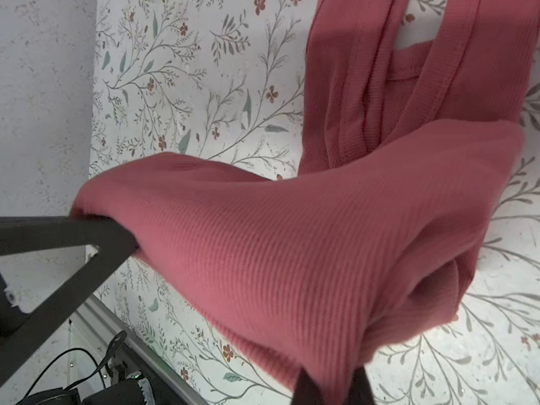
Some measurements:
how far away is the surface at (x=91, y=237) from the camera in this shot
(A) 16.3 cm
(B) 9.5 cm
(C) 3.2 cm
(D) 5.6 cm
A
How far from the camera would you say the surface at (x=433, y=373) is?
(A) 6.8 cm
(B) 20.2 cm
(C) 34.9 cm
(D) 11.7 cm
B
What's the distance from my viewpoint to the surface at (x=151, y=307)?
(A) 78.4 cm
(B) 29.4 cm
(C) 128.1 cm
(D) 48.0 cm
D
How far away does the surface at (x=280, y=121) sit from the point where this was shot?
(A) 29.0 cm
(B) 50.3 cm
A
Estimate the distance between the camera and the surface at (x=523, y=155).
(A) 15.7 cm
(B) 11.0 cm
A
How far off is the surface at (x=242, y=158) from whoever took this picture?
(A) 57.6 cm
(B) 32.9 cm
B
The surface at (x=363, y=363) — depth?
(A) 29.4 cm
(B) 15.6 cm
(C) 8.2 cm
C
Measure the surface at (x=151, y=307) to the surface at (x=433, y=373), straight line.
(A) 61.7 cm
(B) 37.3 cm
B
